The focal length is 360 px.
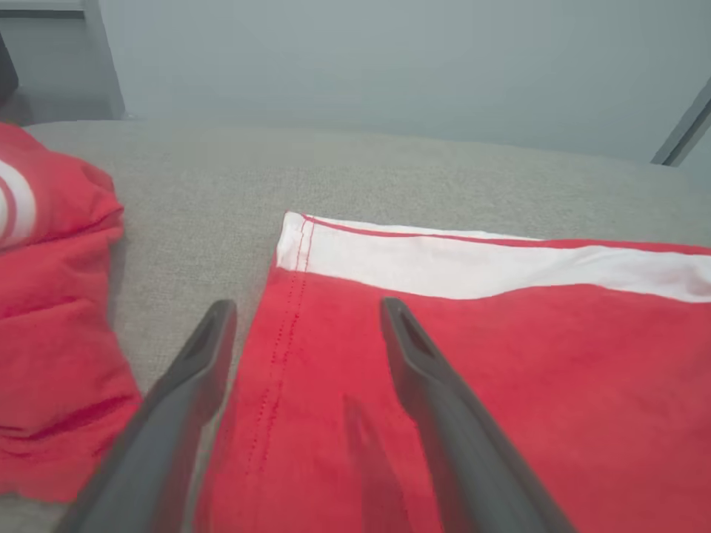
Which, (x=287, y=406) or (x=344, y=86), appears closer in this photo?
(x=287, y=406)

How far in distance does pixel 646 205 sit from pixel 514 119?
40.5 centimetres

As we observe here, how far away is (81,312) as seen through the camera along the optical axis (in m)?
0.116

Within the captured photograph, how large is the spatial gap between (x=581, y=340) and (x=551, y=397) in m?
0.037

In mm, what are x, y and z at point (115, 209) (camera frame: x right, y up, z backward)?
(-124, 30, -175)

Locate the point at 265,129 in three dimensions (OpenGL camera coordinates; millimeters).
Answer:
(-82, 125, -328)

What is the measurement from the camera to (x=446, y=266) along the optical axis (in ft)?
0.639

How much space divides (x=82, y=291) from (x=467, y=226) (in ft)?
0.702

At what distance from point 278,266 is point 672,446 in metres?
0.173

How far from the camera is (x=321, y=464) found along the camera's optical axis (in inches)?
4.57

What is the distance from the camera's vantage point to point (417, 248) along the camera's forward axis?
198 mm

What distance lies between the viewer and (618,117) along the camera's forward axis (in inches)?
25.71

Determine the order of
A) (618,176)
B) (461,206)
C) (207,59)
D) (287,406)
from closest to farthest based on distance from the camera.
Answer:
(287,406) → (461,206) → (618,176) → (207,59)

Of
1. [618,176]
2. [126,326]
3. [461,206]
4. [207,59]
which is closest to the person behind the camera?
[126,326]

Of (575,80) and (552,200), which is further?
(575,80)

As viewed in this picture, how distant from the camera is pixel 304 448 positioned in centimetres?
11.9

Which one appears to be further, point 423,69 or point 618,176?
point 423,69

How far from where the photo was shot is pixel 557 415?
142 mm

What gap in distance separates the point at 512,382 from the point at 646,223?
0.207 m

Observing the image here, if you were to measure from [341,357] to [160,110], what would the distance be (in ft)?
2.128

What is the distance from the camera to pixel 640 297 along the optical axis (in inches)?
7.46

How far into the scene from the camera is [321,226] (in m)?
0.196

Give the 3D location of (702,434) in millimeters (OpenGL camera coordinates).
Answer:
(134, -65, -144)
